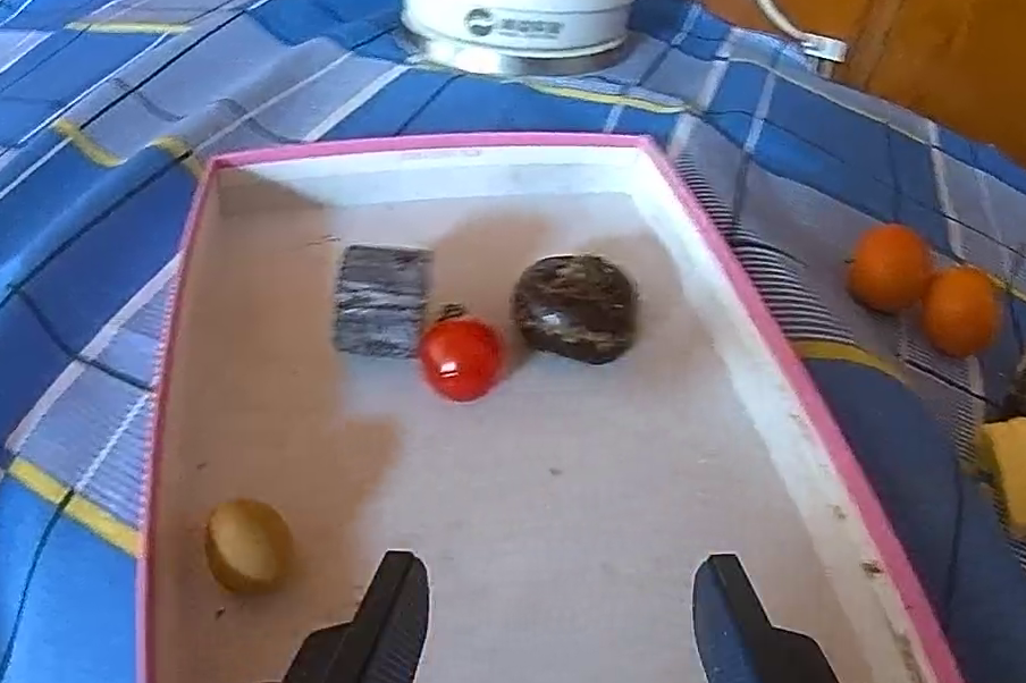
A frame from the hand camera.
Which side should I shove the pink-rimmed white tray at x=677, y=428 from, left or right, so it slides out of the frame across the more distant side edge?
right
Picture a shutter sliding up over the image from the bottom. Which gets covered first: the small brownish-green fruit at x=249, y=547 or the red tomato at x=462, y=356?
the small brownish-green fruit
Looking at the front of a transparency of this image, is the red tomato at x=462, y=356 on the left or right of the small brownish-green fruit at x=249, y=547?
right
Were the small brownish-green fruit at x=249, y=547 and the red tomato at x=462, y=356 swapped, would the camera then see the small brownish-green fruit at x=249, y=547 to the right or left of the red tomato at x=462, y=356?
right
